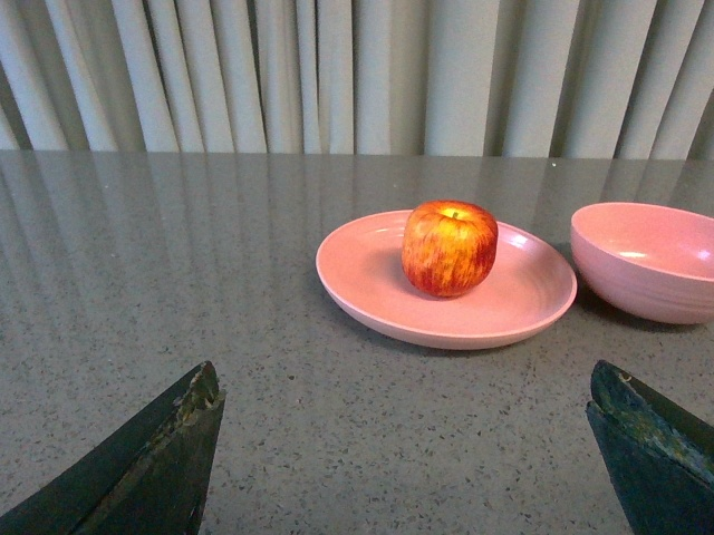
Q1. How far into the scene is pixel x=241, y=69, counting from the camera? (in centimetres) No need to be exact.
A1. 65 cm.

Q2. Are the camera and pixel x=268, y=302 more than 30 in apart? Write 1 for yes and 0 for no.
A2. 0

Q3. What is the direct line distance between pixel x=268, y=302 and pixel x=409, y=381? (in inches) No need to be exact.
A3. 5 in.

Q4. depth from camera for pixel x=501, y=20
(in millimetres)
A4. 626 mm.

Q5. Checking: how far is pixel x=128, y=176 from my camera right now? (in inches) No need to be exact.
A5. 24 in.

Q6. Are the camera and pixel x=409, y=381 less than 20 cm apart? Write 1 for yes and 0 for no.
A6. 0

